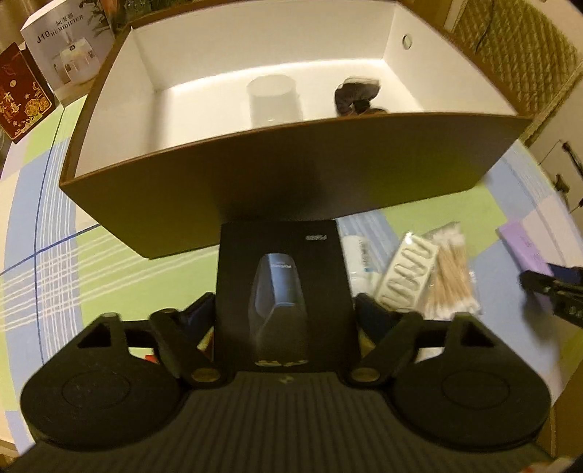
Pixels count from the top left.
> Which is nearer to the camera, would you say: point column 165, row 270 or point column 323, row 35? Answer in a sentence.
Of point column 323, row 35 and point column 165, row 270, the one nearer the lens is point column 165, row 270.
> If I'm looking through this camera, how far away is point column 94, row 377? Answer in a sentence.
Seen from the camera, point column 94, row 377 lies at a depth of 4.8 centimetres.
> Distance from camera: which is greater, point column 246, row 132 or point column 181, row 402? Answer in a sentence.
Comparing how far point column 246, row 132 and point column 181, row 402 are from the camera, the farther is point column 246, row 132.
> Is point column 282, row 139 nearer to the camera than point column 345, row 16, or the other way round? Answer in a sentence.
Of point column 345, row 16 and point column 282, row 139, the shallower in depth is point column 282, row 139.
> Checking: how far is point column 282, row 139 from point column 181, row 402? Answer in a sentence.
The distance of point column 282, row 139 from point column 181, row 402 is about 11.3 centimetres.
